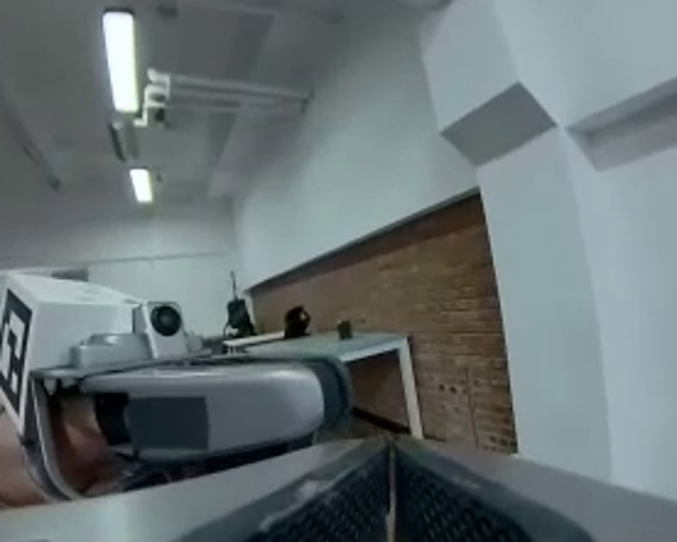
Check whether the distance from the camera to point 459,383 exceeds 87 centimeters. yes
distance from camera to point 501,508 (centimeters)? 6.6 centimeters
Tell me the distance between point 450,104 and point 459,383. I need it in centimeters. 137.5 centimeters
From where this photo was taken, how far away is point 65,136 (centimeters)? 368.9 centimeters
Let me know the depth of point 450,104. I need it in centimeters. 124.8 centimeters
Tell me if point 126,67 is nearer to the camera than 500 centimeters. yes
